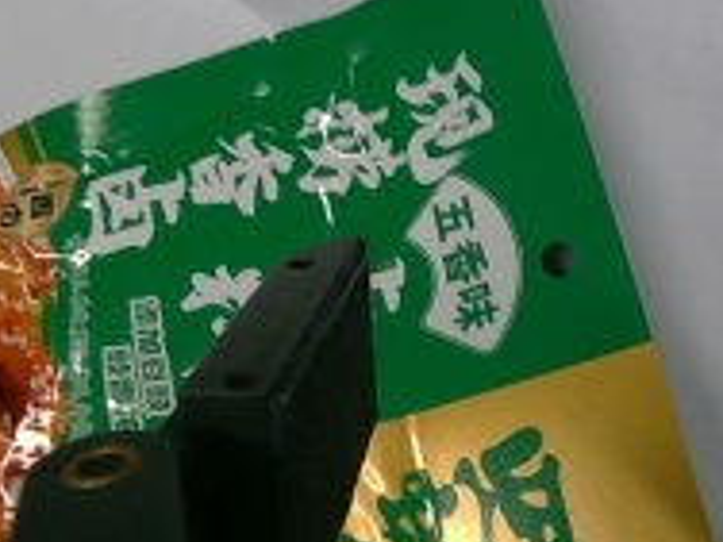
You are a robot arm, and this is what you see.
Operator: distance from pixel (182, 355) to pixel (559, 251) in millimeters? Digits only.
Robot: 87
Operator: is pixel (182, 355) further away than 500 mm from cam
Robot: no
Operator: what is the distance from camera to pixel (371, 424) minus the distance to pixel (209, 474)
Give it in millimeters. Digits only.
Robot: 31
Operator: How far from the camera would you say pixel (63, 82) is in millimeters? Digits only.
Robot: 257
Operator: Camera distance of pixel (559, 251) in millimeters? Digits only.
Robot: 169
